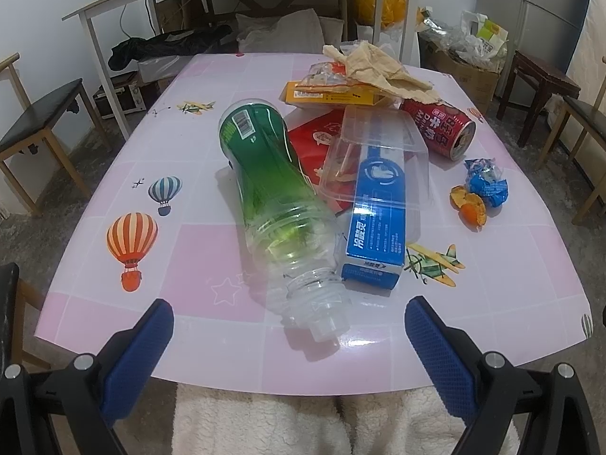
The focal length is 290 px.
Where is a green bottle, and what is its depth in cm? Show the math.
Position in the image: (289, 226)
Edge pixels: (246, 240), (322, 201)
Span in the image = √((322 − 246)² + (240 − 201)²) = 85 px
Physical span ≈ 6.3 cm
Depth = focal length × physical span / span in the image = 290 × 6.3 / 85 = 21.5 cm
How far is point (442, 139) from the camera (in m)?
0.31
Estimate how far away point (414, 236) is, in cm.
26.3
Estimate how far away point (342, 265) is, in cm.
22.1
